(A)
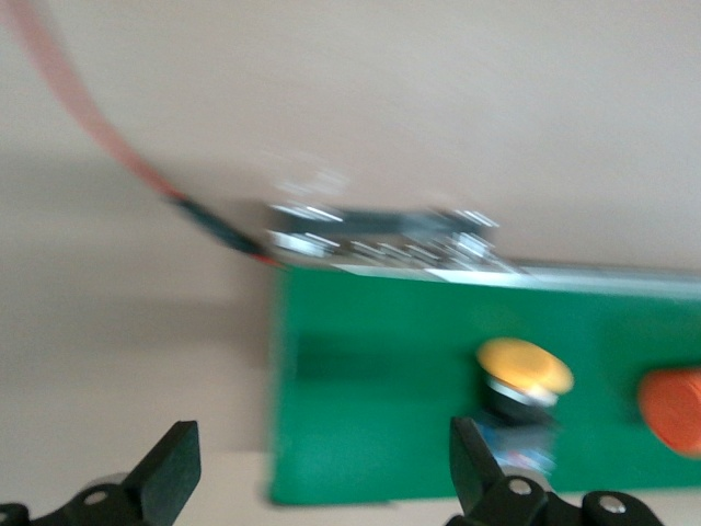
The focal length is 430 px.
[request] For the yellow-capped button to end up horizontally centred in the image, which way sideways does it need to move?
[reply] left
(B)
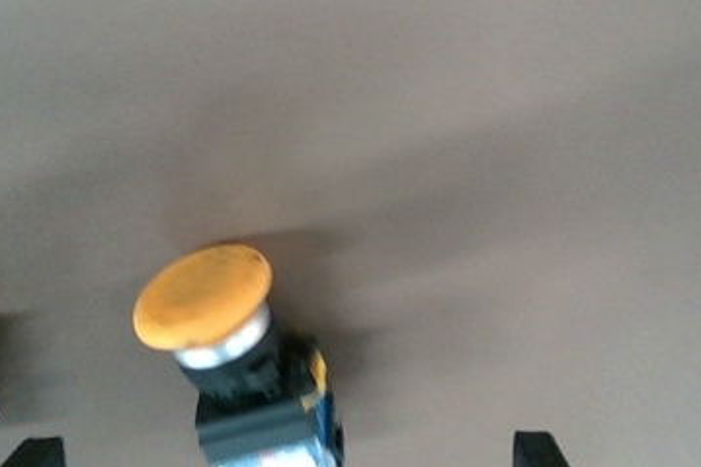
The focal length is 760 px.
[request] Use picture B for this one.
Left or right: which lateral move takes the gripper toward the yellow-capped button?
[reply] left
